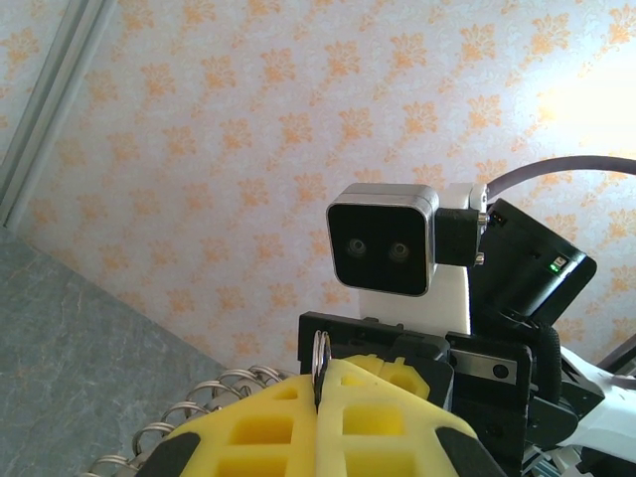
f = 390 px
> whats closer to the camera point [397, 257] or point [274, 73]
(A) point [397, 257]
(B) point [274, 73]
A
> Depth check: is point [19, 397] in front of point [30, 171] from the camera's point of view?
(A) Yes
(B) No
A
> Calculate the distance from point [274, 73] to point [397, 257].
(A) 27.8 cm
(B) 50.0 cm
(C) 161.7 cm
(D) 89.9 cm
B
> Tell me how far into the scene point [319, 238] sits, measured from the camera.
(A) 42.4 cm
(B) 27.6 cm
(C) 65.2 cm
C
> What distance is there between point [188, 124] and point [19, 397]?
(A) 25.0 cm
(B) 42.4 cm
B
